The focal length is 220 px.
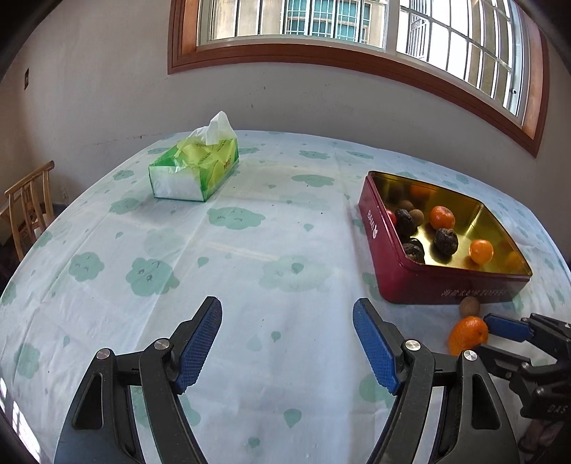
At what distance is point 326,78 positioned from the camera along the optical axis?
51.9cm

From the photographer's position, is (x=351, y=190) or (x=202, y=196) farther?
(x=351, y=190)

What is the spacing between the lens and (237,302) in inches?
6.75

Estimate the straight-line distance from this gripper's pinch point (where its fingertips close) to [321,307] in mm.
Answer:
56

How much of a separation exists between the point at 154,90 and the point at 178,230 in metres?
0.767

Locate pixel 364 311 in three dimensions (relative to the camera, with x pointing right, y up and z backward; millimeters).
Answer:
(38, -34, -98)

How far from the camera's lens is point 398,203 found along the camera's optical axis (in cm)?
28.1

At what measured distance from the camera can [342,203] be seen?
294 mm

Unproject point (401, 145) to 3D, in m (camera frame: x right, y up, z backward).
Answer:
(0.378, 0.319, -0.603)

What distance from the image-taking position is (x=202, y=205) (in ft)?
0.893

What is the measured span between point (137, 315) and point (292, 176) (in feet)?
0.974

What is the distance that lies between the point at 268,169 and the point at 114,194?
0.281 meters

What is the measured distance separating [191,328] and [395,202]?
1.033 feet

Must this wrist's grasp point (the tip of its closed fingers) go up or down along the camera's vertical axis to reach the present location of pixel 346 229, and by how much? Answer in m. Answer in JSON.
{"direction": "up", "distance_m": 0.050}

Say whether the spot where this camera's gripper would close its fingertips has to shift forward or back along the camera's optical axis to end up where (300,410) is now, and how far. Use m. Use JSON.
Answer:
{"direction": "back", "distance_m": 0.019}

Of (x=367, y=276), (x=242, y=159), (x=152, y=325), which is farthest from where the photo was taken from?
(x=242, y=159)

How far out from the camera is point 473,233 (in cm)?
27.6

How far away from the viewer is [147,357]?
0.192 ft

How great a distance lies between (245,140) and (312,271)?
409mm

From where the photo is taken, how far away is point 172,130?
689 millimetres

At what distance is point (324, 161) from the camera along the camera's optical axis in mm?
410

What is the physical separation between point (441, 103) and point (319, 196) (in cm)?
61.9

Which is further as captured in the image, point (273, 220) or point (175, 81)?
point (175, 81)

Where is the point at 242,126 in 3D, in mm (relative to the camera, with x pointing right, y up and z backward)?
(-150, 390, -660)

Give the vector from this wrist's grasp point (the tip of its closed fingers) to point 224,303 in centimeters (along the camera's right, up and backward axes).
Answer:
(-5.1, -1.6, -3.9)

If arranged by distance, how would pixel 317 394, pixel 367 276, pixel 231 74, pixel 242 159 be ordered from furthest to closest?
pixel 231 74 → pixel 242 159 → pixel 367 276 → pixel 317 394
